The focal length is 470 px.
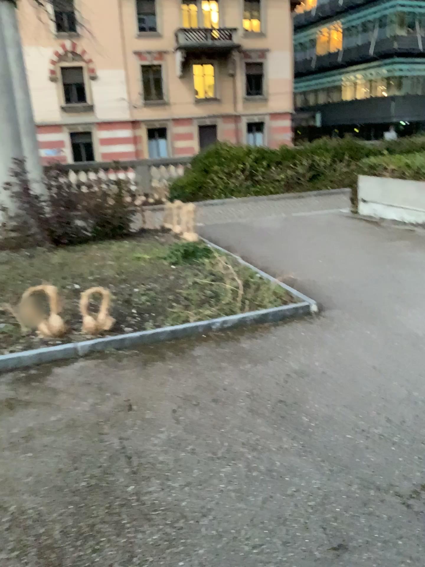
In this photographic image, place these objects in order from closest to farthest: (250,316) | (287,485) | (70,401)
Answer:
(287,485), (70,401), (250,316)

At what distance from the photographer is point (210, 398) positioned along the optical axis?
2.66 metres

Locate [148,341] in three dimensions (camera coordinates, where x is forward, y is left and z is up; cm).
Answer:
(342, 46, -46)

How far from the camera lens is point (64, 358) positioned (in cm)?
323

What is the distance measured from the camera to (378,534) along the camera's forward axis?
1.70m

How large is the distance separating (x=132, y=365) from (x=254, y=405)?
94 cm

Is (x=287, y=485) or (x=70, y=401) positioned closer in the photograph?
(x=287, y=485)

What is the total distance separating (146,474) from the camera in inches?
82.4

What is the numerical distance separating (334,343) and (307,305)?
500 mm

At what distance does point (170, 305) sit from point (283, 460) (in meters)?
2.05

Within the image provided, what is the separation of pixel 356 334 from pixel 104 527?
2154mm

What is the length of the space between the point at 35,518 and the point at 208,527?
2.32 ft

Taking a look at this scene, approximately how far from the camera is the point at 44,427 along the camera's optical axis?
2.50m

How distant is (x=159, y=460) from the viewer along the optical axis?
2.17m

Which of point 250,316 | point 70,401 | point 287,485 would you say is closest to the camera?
point 287,485

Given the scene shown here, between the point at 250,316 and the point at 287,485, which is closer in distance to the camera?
the point at 287,485

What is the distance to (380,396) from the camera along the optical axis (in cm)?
256

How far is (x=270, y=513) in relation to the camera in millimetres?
1834

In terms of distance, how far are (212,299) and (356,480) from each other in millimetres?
2282

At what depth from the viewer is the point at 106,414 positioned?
101 inches

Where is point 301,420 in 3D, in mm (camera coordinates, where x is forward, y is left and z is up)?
(2398, -457, -733)

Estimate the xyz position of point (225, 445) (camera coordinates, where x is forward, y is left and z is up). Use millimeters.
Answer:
(2250, -68, -804)
